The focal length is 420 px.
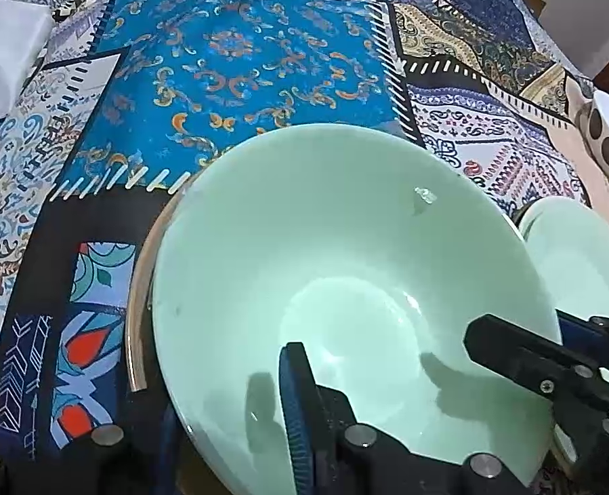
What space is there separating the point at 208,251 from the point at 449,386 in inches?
4.31

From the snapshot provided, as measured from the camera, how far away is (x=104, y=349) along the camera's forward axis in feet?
0.487

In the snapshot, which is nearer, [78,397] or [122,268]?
[78,397]

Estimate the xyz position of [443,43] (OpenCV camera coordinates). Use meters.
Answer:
(0.133, -0.183, 0.335)

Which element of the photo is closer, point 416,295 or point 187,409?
point 187,409

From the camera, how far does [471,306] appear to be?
0.533 ft

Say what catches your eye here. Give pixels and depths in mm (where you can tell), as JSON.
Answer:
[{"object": "green bowl", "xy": [345, 289], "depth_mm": 166}, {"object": "beige dish", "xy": [141, 316]}, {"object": "patchwork tablecloth", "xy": [250, 65], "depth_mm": 247}]

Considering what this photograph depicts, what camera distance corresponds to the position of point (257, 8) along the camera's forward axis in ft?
0.923

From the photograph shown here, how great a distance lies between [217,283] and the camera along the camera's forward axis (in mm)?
127

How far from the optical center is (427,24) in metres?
0.346

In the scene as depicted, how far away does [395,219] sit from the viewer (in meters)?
0.169

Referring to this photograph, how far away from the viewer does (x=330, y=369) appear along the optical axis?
0.493 feet

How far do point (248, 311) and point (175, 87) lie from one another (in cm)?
14.6

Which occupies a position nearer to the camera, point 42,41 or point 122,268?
point 122,268

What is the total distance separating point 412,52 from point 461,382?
11.14 inches

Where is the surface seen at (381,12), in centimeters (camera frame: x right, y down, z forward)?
(7.7, -21.3, 33.5)

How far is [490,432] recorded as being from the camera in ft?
0.447

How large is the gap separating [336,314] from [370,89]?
0.187 meters
